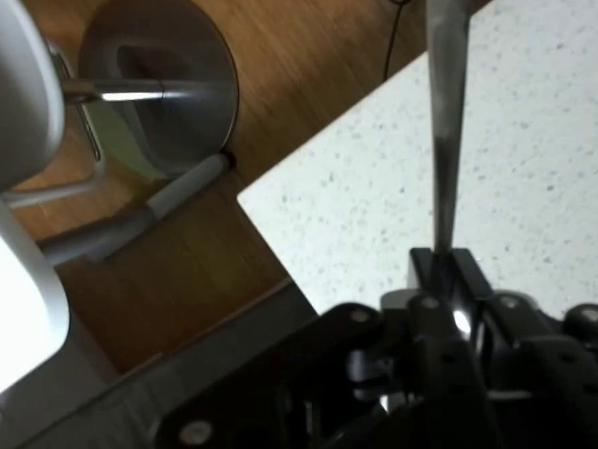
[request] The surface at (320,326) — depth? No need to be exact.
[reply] That's 116 millimetres.
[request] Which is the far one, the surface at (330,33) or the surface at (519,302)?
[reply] The surface at (330,33) sits farther back.
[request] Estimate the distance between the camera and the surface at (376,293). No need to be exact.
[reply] 280 millimetres from the camera.
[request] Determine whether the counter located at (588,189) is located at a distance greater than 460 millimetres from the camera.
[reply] No.
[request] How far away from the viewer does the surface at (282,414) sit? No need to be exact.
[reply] Estimated at 92 millimetres.
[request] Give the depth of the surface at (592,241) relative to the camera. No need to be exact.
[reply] 231 millimetres.
